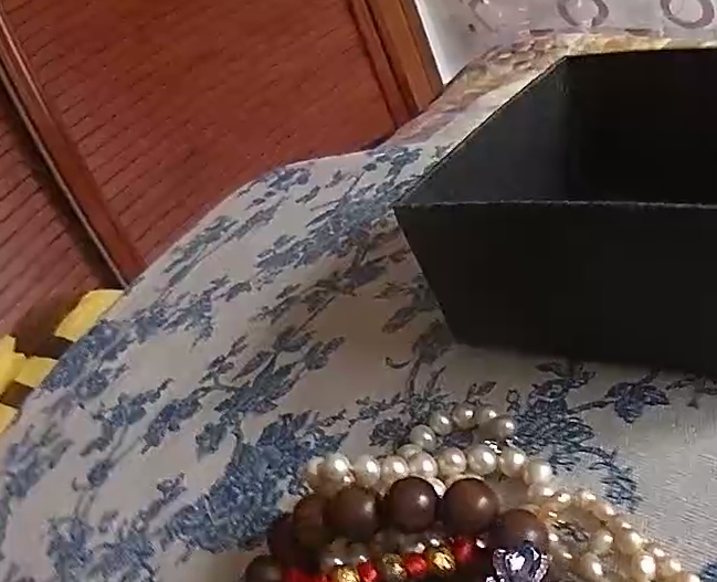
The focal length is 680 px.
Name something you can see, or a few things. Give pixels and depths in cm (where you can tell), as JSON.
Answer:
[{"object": "open black box", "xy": [651, 239], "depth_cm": 15.4}, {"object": "brown bead bracelet", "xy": [419, 504]}, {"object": "pearl necklace", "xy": [662, 559]}]

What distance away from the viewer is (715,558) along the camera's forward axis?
0.128m

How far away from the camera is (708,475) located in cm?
14.6

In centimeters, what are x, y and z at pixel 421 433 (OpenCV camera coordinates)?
(1.8, 4.2, 19.7)

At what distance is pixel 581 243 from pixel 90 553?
21.0 cm

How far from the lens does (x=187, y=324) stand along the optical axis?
0.355 metres

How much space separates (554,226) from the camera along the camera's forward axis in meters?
0.172

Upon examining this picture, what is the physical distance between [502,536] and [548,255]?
0.079 m

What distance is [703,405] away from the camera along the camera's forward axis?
0.164m

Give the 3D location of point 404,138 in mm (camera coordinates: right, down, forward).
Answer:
(70, -267, 1175)

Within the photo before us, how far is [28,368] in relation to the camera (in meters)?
0.652

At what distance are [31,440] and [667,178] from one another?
1.141 ft

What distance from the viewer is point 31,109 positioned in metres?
0.843

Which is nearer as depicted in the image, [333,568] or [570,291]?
[333,568]

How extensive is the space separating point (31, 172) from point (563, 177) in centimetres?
83.4

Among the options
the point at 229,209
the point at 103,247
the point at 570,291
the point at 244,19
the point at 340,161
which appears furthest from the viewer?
the point at 244,19

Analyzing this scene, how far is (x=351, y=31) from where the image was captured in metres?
1.318

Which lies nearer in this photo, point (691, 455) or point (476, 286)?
point (691, 455)
